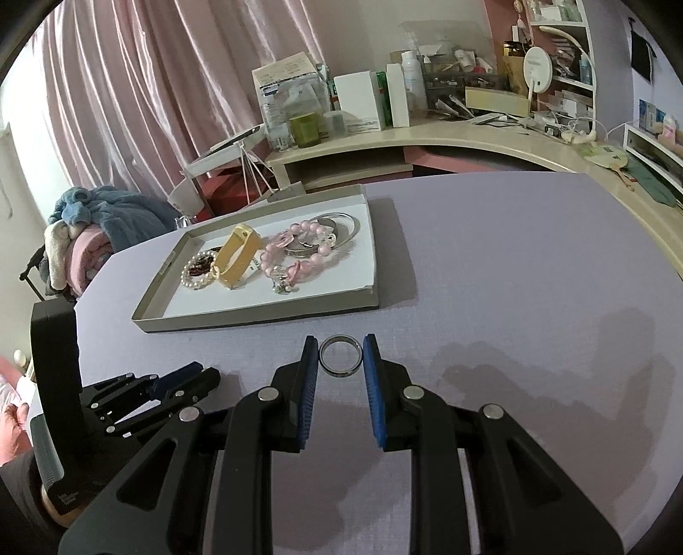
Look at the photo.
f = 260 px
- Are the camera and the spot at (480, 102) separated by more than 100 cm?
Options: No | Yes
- No
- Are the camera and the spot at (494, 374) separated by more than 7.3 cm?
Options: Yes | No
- Yes
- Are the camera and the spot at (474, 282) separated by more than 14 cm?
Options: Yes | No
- Yes
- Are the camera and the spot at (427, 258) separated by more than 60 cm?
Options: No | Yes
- No
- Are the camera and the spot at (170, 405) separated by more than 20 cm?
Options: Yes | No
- No
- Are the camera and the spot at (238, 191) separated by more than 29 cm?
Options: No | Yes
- Yes
